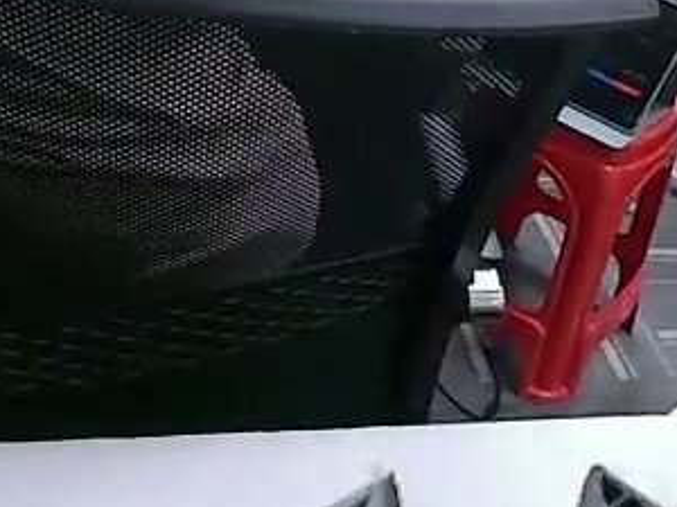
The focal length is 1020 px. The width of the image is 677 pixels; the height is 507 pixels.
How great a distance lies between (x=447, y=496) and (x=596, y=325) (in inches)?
44.98

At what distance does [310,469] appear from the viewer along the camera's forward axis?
0.460 meters

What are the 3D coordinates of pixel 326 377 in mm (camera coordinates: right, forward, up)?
(-9, 747, -91)

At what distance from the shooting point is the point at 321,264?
67.2 centimetres

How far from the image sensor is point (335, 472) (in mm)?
461

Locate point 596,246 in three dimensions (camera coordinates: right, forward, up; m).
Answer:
(0.366, 1.420, 0.011)

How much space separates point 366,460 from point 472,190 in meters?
0.209

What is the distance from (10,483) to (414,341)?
0.355m

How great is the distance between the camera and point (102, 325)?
0.686 meters

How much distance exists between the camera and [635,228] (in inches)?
63.59

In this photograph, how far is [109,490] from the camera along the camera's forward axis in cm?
44.1

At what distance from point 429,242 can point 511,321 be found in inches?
35.24

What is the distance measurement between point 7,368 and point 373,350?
24.4cm

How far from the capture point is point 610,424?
1.659ft

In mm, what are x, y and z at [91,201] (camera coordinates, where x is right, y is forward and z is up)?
(-139, 604, 29)

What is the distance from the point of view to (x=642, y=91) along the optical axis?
1386 mm

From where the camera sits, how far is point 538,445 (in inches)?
19.24
